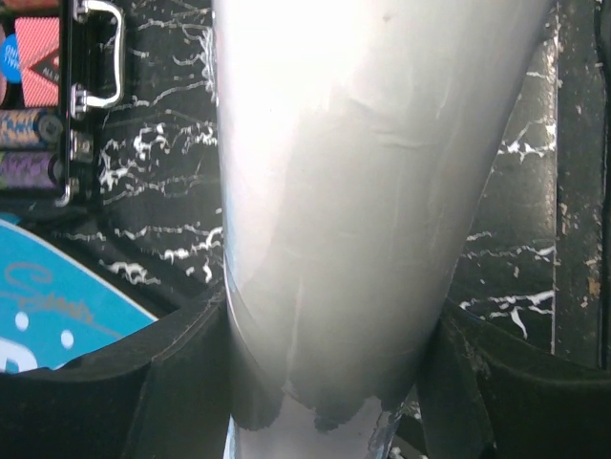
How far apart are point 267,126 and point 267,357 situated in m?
0.052

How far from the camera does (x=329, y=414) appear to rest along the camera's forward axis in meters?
0.101

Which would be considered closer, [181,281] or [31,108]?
[181,281]

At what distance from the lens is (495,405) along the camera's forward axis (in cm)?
6.2

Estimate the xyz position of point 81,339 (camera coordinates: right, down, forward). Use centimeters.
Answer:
(-23.9, 11.8, 45.5)

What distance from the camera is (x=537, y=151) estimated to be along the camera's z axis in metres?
0.305

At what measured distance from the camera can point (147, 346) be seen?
0.086 metres

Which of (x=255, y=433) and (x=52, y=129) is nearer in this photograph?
(x=255, y=433)

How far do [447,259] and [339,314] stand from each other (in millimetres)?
25

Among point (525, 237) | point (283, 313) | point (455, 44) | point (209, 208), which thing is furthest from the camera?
point (209, 208)

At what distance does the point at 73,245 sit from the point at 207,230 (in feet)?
0.563

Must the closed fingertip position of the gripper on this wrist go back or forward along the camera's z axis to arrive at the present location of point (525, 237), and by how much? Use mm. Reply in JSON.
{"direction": "forward", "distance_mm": 159}

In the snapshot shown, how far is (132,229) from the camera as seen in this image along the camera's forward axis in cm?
44.2

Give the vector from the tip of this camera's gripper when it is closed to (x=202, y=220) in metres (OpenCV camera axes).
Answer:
(-0.107, -0.028, 0.262)

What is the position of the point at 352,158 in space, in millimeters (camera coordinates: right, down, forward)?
(8, -11, 67)

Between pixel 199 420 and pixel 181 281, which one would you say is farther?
pixel 181 281

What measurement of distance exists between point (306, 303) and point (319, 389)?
26 mm

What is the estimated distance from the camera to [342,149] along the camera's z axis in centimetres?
6.6

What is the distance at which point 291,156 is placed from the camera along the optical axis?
0.069 metres

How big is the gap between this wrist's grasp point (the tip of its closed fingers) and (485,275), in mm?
218

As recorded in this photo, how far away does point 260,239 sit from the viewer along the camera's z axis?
80mm

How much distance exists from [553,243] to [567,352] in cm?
8.4

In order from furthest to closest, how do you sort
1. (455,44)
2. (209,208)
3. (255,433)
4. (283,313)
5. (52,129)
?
(52,129)
(209,208)
(255,433)
(283,313)
(455,44)

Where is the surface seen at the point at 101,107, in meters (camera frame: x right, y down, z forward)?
(-0.203, -0.122, 0.425)

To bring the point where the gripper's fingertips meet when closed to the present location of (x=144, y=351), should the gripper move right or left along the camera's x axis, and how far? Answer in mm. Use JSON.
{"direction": "left", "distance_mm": 38}

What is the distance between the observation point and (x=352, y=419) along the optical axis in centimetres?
10.3

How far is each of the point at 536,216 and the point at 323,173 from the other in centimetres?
29.4
